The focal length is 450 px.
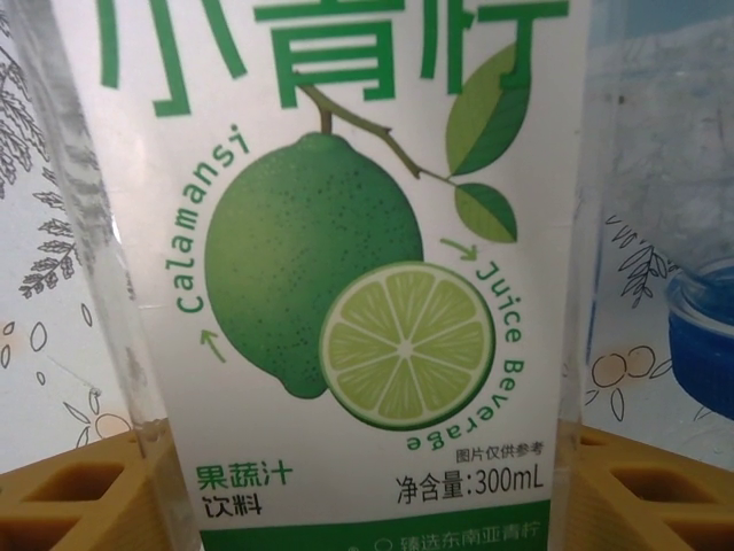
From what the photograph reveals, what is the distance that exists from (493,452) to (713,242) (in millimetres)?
79

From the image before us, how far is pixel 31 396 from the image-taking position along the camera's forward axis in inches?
3.93

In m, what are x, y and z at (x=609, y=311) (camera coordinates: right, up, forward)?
(0.057, -0.009, 0.106)

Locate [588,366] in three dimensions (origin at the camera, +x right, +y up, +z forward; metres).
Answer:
(0.054, -0.023, 0.111)

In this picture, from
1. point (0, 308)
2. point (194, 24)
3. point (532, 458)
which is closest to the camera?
point (194, 24)

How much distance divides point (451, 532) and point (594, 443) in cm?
3.1

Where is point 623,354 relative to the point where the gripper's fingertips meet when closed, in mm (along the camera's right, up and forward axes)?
(62, 15, 17)

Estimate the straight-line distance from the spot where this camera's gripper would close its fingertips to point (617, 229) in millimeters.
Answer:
70

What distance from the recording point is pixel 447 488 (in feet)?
0.209

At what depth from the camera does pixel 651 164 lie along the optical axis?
0.094 meters

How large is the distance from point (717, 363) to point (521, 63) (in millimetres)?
64

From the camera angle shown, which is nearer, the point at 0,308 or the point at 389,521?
the point at 389,521

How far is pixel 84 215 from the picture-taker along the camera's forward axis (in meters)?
0.088

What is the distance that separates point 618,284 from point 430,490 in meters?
0.069

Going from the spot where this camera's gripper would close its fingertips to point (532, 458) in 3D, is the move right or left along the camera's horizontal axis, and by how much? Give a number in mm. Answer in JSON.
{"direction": "right", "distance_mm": 23}

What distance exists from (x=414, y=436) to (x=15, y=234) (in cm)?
8.6

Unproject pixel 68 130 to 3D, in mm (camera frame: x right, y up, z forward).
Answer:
(-55, 26, 82)

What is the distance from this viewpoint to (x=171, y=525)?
71 mm

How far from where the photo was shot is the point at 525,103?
0.157ft

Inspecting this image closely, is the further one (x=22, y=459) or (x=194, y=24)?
(x=22, y=459)

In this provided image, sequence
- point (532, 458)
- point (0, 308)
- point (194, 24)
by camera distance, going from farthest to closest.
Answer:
point (0, 308) > point (532, 458) > point (194, 24)

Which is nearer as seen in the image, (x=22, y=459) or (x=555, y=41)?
(x=555, y=41)

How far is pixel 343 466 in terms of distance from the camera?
0.062m

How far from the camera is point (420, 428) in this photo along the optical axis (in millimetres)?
60

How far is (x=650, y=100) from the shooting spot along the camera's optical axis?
90 mm

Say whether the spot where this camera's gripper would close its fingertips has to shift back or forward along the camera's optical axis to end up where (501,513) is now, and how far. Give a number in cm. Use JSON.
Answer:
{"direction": "back", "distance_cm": 2.8}
